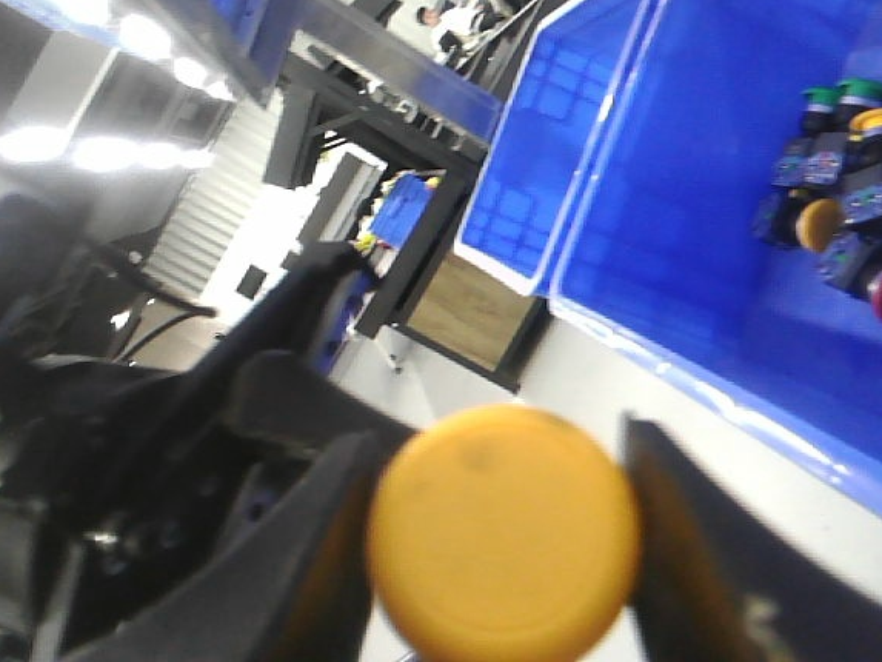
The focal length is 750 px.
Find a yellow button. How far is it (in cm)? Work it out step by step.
Pixel: (504, 527)
Opposite edges: (370, 533), (638, 533)
Apparent size = 638 - 370 = 268 px
True size ~ 3.4 cm
Depth = focal length * true size / apparent size = 750 * 3.4 / 268 = 9.5 cm
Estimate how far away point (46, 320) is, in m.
0.16
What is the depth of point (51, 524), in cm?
14.4
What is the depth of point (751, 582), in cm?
7.3
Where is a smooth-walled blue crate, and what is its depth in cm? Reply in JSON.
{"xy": [521, 208], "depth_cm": 101.6}
